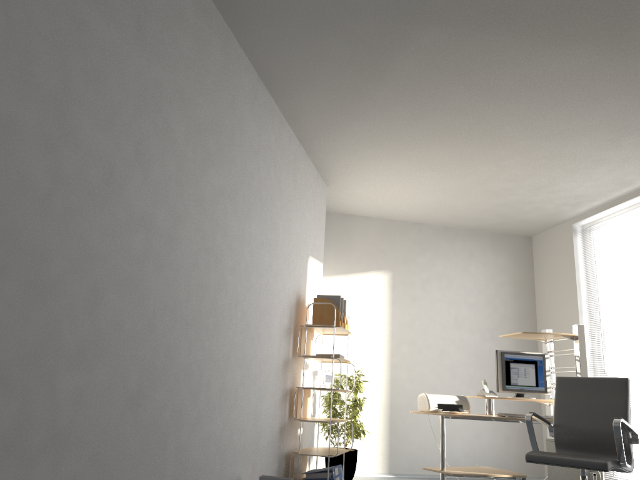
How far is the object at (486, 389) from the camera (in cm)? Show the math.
Edges: (477, 394), (496, 394)
True size ≈ 17.7 cm
Apparent size = 496 − 477 = 19 px
Focal length ≈ 550 px
Distance from the camera = focal length × true size ÷ apparent size = 550 × 17.7 ÷ 19 = 512.4 cm
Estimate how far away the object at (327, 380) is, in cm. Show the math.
Edges: (317, 376), (339, 376)
True size ≈ 18.6 cm
Apparent size = 339 − 317 = 22 px
Distance from the camera = focal length × true size ÷ apparent size = 550 × 18.6 ÷ 22 = 465.0 cm
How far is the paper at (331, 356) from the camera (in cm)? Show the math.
Edges: (315, 355), (344, 356)
True size ≈ 25.0 cm
Apparent size = √((344 − 315)² + (356 − 355)²) = 29 px
Distance from the camera = focal length × true size ÷ apparent size = 550 × 25.0 ÷ 29 = 474.1 cm
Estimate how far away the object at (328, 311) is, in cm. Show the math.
Edges: (312, 310), (342, 310)
True size ≈ 26.1 cm
Apparent size = 342 − 312 = 30 px
Distance from the camera = focal length × true size ÷ apparent size = 550 × 26.1 ÷ 30 = 478.5 cm
